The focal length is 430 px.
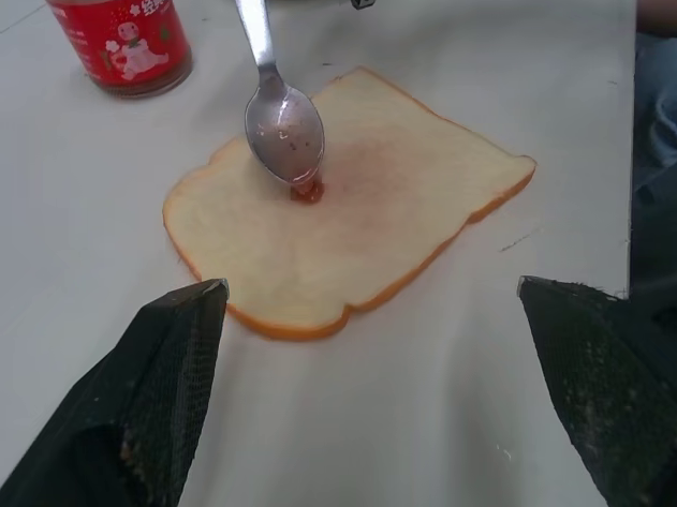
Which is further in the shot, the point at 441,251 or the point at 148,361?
the point at 441,251

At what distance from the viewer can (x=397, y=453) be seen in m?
0.128

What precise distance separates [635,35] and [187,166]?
27.7 cm

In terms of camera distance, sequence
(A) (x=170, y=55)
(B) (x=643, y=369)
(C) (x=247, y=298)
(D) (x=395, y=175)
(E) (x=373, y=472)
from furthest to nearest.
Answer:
(A) (x=170, y=55) → (D) (x=395, y=175) → (C) (x=247, y=298) → (E) (x=373, y=472) → (B) (x=643, y=369)

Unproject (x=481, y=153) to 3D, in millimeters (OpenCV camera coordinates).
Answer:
(64, -45, 189)

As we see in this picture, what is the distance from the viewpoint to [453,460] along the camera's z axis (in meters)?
0.126

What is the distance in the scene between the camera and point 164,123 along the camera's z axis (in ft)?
0.735

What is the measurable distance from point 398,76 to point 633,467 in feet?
0.726

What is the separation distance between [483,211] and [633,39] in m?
0.183

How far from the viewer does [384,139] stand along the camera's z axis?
0.642 feet

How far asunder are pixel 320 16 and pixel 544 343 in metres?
0.267

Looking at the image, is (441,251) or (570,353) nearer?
(570,353)

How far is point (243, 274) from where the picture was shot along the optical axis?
15.7 cm

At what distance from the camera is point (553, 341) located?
8.6 cm

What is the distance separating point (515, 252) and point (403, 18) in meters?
0.189

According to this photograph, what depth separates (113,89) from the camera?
228 millimetres

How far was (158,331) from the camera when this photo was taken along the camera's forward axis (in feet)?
0.229

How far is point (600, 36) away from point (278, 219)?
0.236 m

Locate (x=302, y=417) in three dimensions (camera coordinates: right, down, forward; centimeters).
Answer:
(-1.2, 5.3, 13.5)

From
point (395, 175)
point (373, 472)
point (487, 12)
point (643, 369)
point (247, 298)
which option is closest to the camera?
point (643, 369)

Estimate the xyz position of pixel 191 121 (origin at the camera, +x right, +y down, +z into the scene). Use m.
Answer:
(-0.078, -0.070, 0.224)

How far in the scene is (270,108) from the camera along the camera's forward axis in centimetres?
15.4

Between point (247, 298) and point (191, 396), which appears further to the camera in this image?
point (247, 298)
